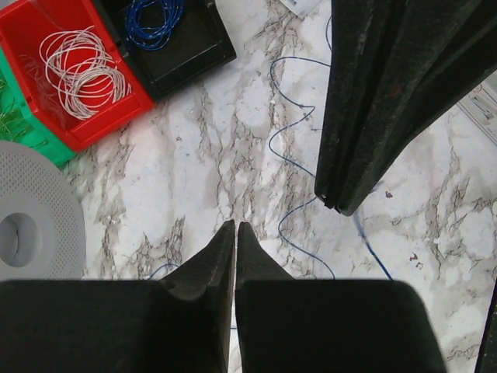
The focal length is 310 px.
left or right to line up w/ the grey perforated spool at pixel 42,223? The grey perforated spool at pixel 42,223? left.
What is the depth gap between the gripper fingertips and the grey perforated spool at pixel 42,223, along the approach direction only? Around 10.5 cm to go.
